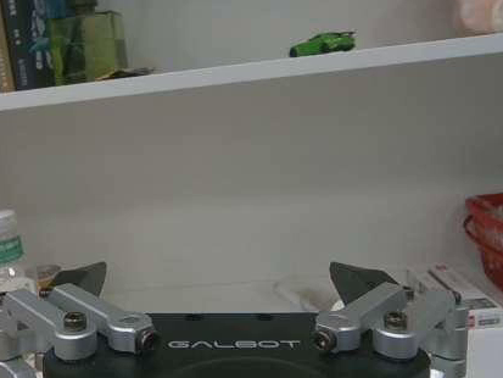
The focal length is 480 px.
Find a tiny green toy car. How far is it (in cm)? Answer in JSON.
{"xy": [327, 42], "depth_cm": 52.5}
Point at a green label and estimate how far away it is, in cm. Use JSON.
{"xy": [1, 253], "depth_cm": 57.2}
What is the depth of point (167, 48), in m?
0.730
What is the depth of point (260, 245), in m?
0.772
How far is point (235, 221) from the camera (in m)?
0.769
